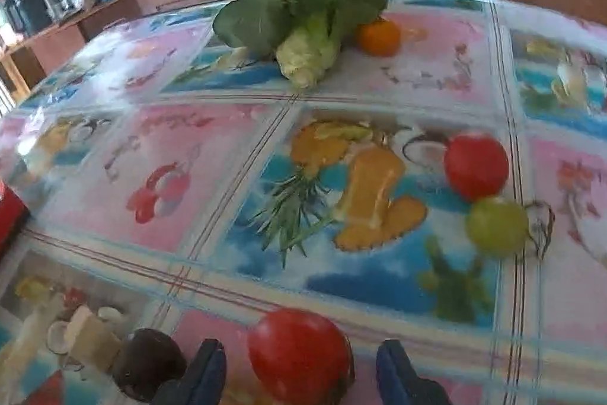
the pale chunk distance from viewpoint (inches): 5.0
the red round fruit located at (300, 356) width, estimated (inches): 1.2
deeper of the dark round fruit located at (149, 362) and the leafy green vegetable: leafy green vegetable
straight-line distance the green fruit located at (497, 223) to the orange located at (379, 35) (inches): 7.3
